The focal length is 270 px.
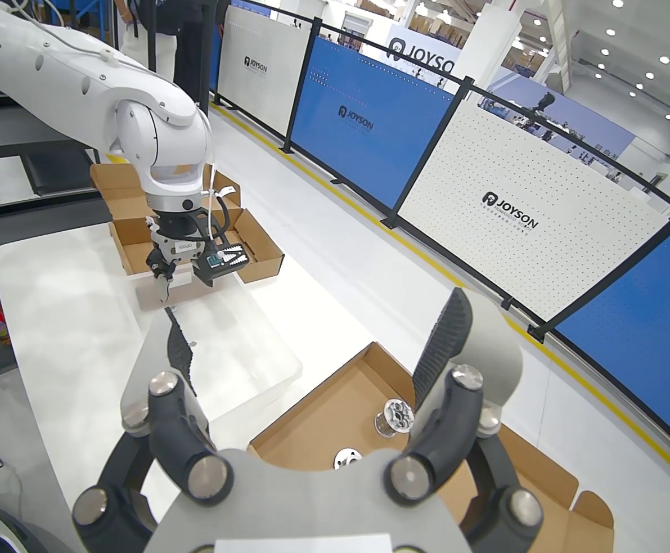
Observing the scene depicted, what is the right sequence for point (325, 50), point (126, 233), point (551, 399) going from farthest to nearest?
1. point (325, 50)
2. point (551, 399)
3. point (126, 233)

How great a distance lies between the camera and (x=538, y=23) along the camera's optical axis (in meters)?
3.30

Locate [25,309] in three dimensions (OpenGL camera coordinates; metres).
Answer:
(-0.543, -0.058, -0.420)

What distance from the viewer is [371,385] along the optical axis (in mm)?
553

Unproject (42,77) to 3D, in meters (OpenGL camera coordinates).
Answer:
(-0.293, 0.202, -0.230)

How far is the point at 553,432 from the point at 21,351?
1.97m

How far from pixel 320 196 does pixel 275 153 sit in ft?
2.58

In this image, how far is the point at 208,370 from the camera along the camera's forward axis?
1.494 feet

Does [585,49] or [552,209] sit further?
[585,49]

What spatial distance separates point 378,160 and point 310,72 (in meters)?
1.01

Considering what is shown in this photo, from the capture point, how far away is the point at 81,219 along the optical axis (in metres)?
0.82

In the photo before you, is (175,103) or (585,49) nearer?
(175,103)

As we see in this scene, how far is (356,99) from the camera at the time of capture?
2.13 metres

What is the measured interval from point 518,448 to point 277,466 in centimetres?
40.3

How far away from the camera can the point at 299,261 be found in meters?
1.65

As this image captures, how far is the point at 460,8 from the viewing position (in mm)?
3410

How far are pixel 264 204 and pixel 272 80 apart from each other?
1464mm

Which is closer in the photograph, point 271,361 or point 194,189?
point 194,189

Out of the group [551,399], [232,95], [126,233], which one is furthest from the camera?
[232,95]

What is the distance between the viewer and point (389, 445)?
477mm

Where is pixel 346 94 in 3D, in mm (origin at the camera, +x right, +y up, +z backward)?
(85, 1433, -2164)

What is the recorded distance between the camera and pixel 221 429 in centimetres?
39.9

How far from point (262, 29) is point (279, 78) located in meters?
0.49
